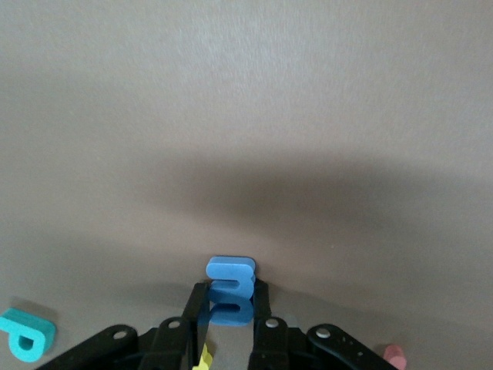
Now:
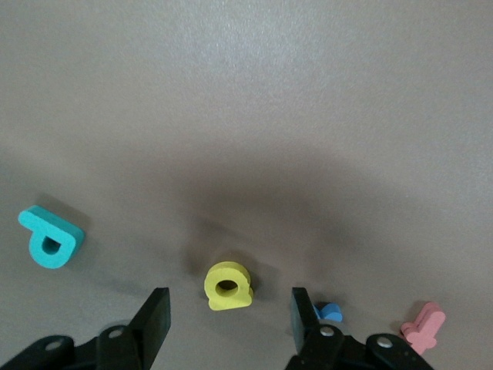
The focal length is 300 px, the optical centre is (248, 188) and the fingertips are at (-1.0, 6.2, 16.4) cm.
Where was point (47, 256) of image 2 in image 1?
[25, 352]
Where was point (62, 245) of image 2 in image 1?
[34, 341]
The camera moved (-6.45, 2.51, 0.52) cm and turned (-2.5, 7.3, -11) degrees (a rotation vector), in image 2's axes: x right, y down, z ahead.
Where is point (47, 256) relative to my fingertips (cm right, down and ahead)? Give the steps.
Same point in image 1: (25, 352)
Lens distortion: small
With the camera's turn undone = (25, 352) rotated by (2.5, -7.3, 11) degrees = (-65, 300)
Disparity in x = -65 - 47 = -112 px
Pixels from centre = -65 - 248 = -313 px
Depth = (focal length * move right - pixels from centre * move ahead) / disparity = (300 * (-6.45) - (-313) * 0.52) / (-112) = (-1935 - (-162.76)) / (-112) = -1772.24 / (-112) = 15.8 cm
Right of the camera ≈ -10.7 cm
Down from the camera ≈ 3.7 cm
Offset = (right, down, depth) - fingertips = (-10.7, 3.7, 15.8) - (-1.0, 6.2, 16.4) = (-9.7, -2.5, -0.6) cm
Between the fingers? no
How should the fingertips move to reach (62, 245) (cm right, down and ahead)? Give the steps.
Same point in image 1: (34, 341)
Lens distortion: small
With the camera's turn undone = (34, 341) rotated by (2.5, -7.3, 11) degrees = (-52, 290)
Disparity in x = -52 - 62 = -114 px
Pixels from centre = -52 - 248 = -300 px
Depth = (focal length * move right - pixels from centre * move ahead) / disparity = (300 * (-6.45) - (-300) * 0.52) / (-114) = (-1935 - (-156)) / (-114) = -1779 / (-114) = 15.6 cm
Right of the camera = (x - centre x) * depth / focal length = (62 - 248) * 15.6 / 300 = -9.7 cm
Down from the camera = (y - centre y) * depth / focal length = (245 - 188) * 15.6 / 300 = 3.0 cm
Offset = (right, down, depth) - fingertips = (-9.7, 3.0, 15.6) - (-1.0, 6.2, 16.4) = (-8.7, -3.2, -0.8) cm
Between the fingers? no
